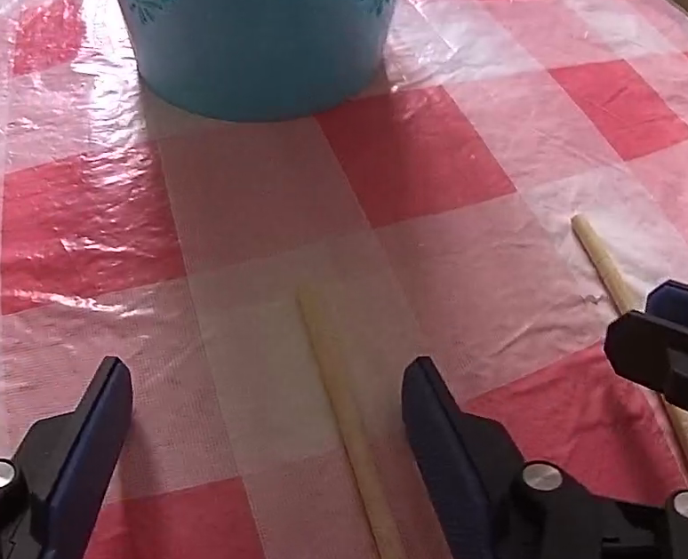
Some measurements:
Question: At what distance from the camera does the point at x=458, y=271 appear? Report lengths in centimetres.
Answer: 15.6 centimetres

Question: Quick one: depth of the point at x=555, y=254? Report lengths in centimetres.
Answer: 16.3 centimetres

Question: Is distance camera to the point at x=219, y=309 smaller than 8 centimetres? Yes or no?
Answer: no

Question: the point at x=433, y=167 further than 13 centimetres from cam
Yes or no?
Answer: yes

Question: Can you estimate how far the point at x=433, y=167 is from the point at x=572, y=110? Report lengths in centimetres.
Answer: 7.6 centimetres

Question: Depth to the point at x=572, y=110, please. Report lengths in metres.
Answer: 0.202 metres

